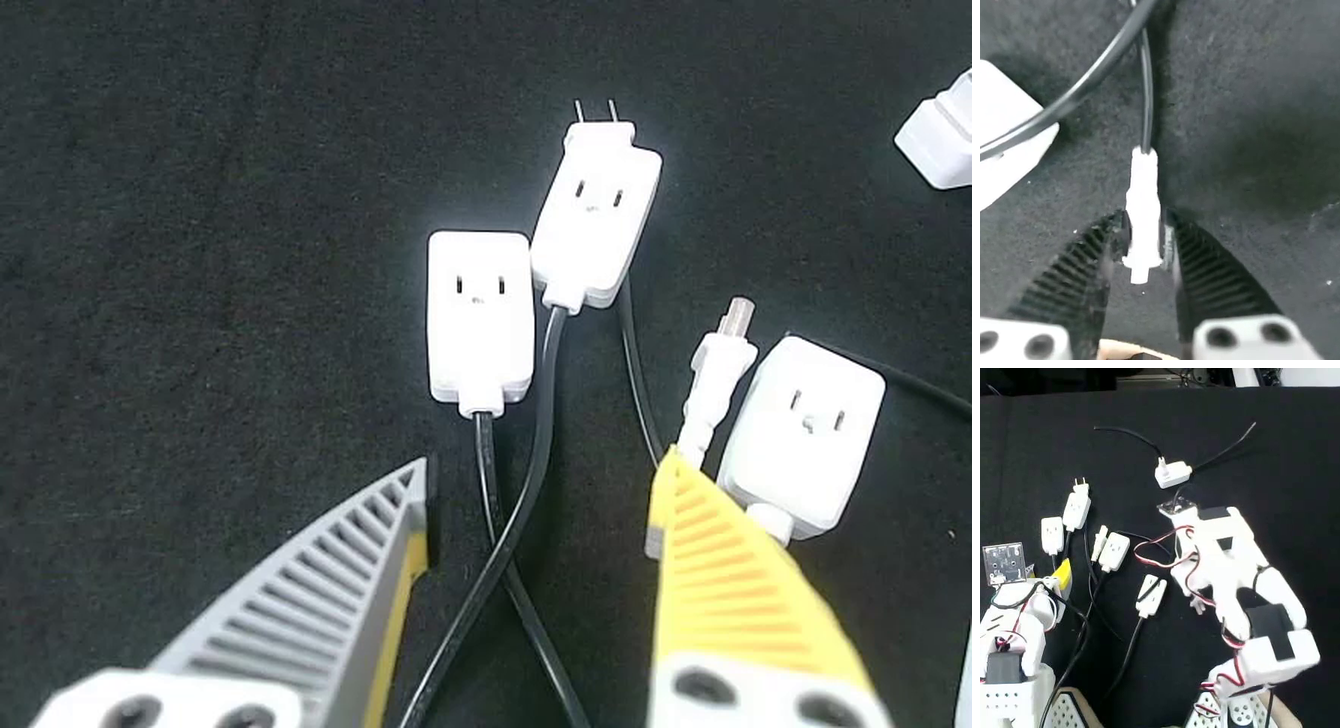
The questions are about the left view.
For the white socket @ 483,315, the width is 0.030 m.
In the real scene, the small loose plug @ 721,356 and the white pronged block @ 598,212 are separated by 0.056 m, point to point.
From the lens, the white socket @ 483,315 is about 0.190 m away.
